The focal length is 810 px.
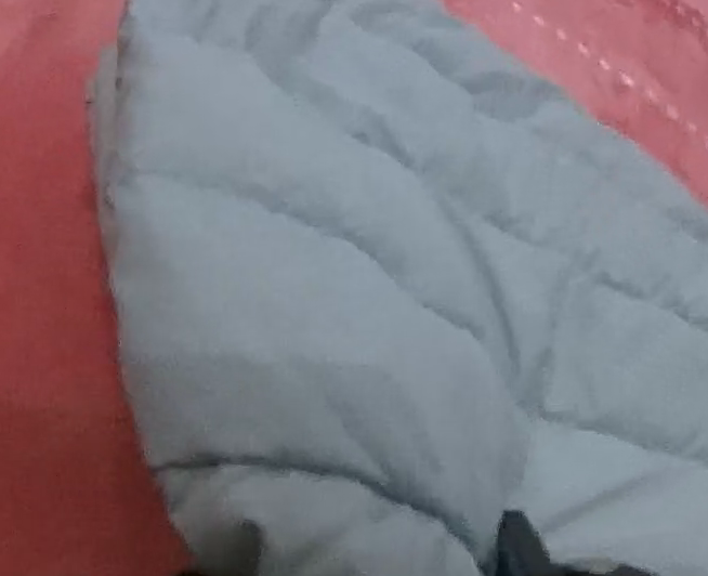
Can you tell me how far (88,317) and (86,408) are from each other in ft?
0.088

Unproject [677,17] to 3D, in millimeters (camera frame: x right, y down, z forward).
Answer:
(251, -219, 589)

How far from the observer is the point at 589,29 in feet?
1.587

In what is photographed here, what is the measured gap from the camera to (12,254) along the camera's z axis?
20.8 cm

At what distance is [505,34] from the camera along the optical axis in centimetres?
42.0

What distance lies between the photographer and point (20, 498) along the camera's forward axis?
6.72 inches

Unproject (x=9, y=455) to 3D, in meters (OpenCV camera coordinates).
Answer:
(-0.081, 0.037, 0.176)

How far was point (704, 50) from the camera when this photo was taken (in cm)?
57.8

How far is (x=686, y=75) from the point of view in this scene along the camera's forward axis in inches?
20.74

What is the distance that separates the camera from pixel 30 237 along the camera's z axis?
0.214 meters

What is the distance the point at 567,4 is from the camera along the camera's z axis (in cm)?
49.0

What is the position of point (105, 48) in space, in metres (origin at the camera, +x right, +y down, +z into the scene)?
(-0.085, -0.082, 0.260)

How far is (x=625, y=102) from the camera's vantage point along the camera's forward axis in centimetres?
45.0
